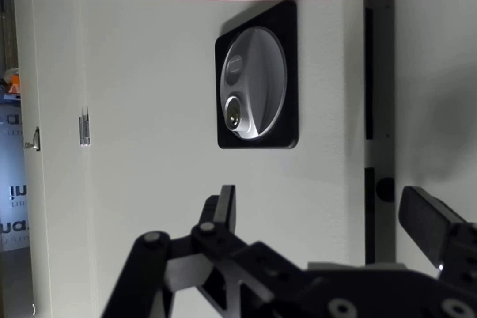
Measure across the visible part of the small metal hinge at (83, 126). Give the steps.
Real size ≈ 8.3 cm
Opposite edges: (83, 108), (85, 146)
Size in the image = √((85 − 83)² + (146 − 108)²) = 38 px
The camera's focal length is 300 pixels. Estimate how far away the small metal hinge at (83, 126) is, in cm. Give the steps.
Depth = focal length × real size ÷ size in the image = 300 × 8.3 ÷ 38 = 65.5 cm
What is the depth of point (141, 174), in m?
0.433
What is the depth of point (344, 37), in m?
0.170
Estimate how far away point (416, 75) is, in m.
0.169
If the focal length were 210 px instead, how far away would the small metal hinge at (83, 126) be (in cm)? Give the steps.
Depth = focal length × real size ÷ size in the image = 210 × 8.3 ÷ 38 = 45.9 cm
